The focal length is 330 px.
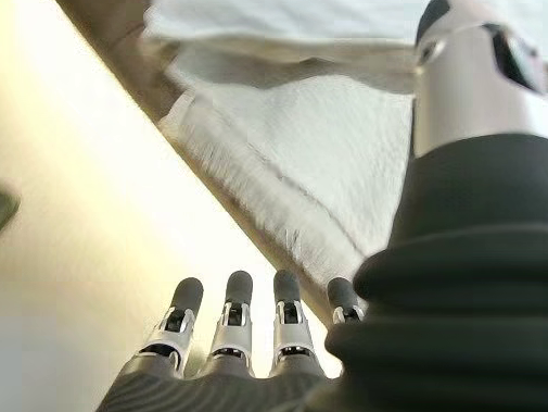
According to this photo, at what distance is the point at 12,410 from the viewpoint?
454 mm

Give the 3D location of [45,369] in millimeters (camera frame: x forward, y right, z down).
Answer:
(478, -334, 237)

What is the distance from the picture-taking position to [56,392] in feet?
1.562

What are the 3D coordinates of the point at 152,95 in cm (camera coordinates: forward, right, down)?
(41.9, -15.7, -14.4)

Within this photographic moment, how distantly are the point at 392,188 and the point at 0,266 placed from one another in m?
0.573

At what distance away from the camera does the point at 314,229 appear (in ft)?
1.231

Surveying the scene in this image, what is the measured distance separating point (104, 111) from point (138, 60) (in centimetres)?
22.2

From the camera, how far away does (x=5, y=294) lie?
490 millimetres

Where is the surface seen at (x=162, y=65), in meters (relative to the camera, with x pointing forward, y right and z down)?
(0.410, -0.141, -0.178)

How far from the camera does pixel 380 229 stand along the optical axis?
1.154ft

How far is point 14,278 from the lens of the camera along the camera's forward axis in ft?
1.635

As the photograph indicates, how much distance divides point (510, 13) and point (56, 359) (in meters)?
0.661

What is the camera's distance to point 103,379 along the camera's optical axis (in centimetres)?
50.1

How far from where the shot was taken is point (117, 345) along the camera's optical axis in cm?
51.4

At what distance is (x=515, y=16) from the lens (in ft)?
0.830

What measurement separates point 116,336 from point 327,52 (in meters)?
0.501
